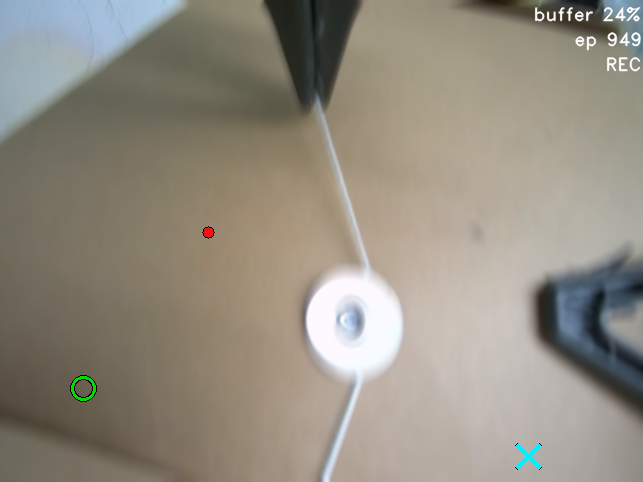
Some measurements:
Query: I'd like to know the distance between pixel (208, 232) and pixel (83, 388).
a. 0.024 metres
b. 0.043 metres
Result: b
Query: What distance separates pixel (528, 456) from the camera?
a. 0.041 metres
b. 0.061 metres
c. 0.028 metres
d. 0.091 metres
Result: b
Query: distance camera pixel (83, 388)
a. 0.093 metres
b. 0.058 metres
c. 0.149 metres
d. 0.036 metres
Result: b
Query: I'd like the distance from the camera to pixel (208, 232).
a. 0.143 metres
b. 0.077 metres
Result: b
